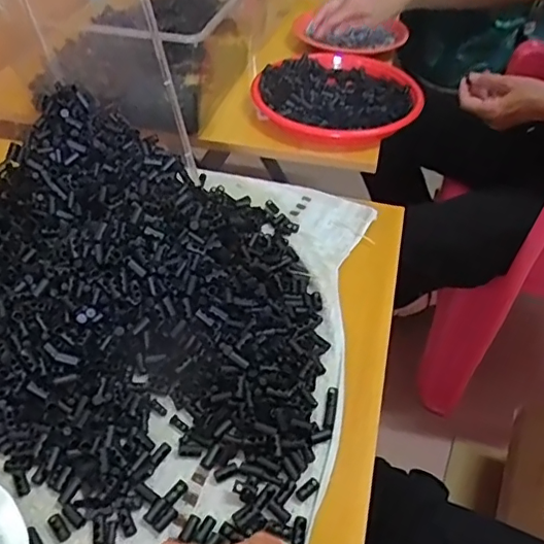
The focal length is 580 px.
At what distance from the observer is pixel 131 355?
499mm

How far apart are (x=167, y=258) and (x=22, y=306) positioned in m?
0.127

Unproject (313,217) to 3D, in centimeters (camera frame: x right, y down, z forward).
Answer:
(4.8, -6.2, 66.0)

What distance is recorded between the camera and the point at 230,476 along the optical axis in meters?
0.433

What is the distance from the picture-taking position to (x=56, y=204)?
1.935ft

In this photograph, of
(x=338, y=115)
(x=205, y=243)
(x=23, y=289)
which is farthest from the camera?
(x=338, y=115)

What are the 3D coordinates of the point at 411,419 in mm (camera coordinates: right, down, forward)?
(247, 262, 1020)

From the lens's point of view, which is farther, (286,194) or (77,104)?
(286,194)

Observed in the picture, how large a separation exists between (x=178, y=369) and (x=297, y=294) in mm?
140

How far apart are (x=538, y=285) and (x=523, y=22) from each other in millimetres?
1107

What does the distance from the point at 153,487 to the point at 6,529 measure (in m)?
0.101

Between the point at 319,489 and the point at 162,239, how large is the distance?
9.98 inches

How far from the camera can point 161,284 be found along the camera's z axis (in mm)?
513

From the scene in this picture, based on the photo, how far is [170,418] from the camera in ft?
1.543

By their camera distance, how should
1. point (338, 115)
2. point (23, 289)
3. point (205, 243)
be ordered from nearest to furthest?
point (23, 289) → point (205, 243) → point (338, 115)

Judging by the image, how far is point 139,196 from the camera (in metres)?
0.566

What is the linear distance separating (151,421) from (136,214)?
19.0 cm

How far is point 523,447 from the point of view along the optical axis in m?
0.787

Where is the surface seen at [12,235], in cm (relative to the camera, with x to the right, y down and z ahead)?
(-24.0, -3.4, 53.3)

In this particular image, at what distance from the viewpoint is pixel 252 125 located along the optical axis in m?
0.795

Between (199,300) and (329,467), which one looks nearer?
(329,467)

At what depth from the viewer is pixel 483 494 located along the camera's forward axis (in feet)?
3.273

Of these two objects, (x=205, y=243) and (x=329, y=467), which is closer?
(x=329, y=467)
